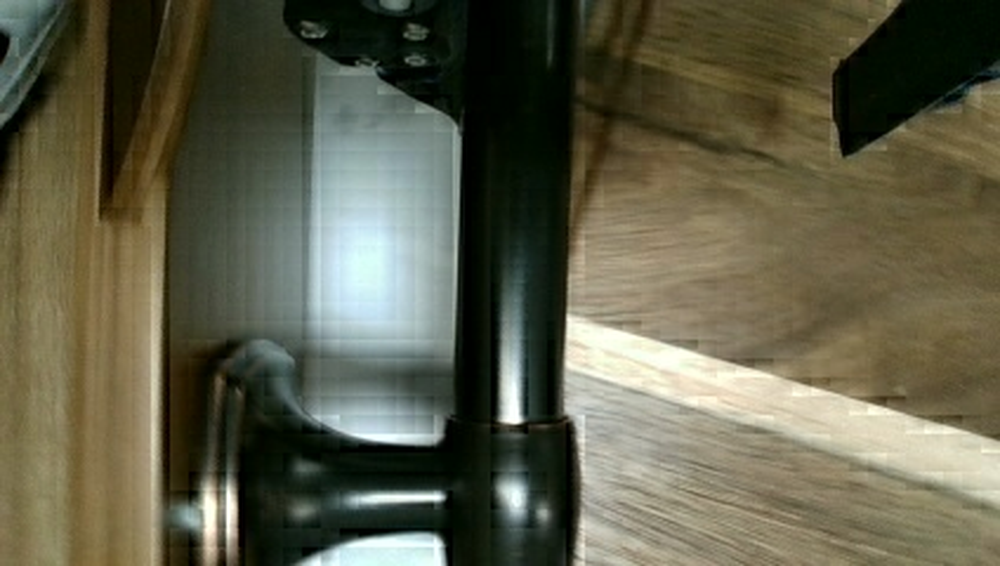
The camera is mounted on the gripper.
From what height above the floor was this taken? 20.0 cm
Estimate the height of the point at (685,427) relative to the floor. 0.0 cm
